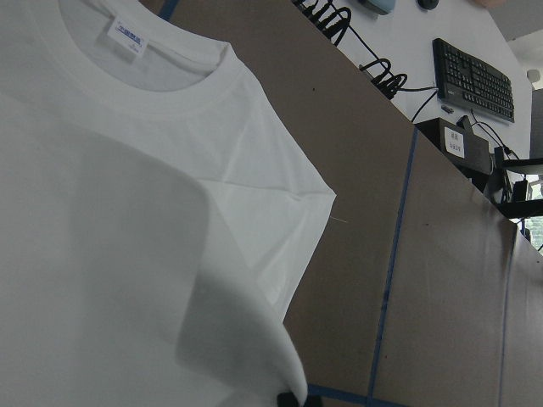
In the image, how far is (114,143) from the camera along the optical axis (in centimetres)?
30.7

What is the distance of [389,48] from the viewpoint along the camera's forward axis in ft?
2.54

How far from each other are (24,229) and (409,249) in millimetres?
484

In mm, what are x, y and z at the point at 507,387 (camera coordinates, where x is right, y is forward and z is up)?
(452, 751, -348)

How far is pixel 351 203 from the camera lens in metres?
0.50

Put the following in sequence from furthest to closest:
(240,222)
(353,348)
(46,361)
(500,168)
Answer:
(500,168), (353,348), (240,222), (46,361)

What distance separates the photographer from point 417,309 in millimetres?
571

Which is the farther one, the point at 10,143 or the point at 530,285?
the point at 530,285

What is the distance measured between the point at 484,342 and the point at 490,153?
0.50 m

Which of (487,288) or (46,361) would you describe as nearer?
(46,361)

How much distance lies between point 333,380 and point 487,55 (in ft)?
3.50

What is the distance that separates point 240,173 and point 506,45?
1230 mm

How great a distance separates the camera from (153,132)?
1.086 feet

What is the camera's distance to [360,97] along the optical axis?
1.739ft

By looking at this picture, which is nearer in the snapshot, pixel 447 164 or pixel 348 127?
pixel 348 127

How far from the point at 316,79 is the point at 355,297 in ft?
0.89

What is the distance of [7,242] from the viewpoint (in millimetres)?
244

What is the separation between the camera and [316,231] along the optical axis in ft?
1.46

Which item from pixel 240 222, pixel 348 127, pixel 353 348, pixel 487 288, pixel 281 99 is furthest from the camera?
pixel 487 288

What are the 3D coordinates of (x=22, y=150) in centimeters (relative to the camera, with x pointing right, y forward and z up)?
(-16.5, 26.0, 3.7)

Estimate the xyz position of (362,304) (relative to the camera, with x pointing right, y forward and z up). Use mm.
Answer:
(113, 491, -123)

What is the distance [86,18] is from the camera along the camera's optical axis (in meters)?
0.30

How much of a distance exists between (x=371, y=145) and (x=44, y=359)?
0.44 m
